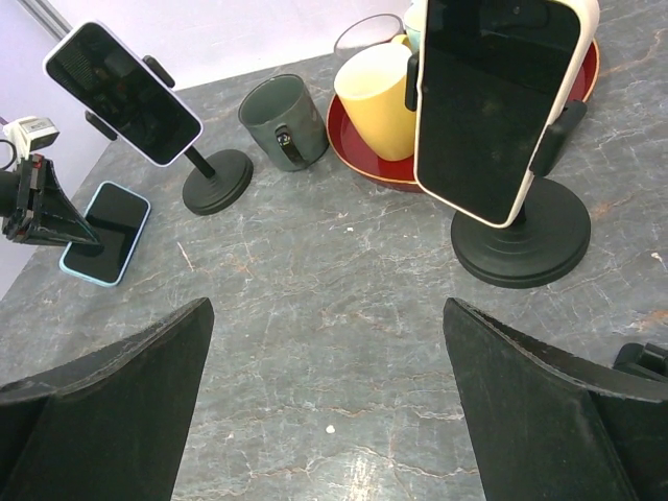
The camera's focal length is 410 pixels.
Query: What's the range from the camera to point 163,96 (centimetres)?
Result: About 43.6 centimetres.
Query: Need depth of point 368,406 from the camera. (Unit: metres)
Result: It's about 0.333 metres away.
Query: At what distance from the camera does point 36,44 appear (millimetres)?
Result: It's 773 millimetres away.
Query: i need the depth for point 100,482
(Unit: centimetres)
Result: Point 100,482 sits about 7.8 centimetres away.
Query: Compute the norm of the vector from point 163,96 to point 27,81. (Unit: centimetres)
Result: My estimate is 53.3 centimetres.
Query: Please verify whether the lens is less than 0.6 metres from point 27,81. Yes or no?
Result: no
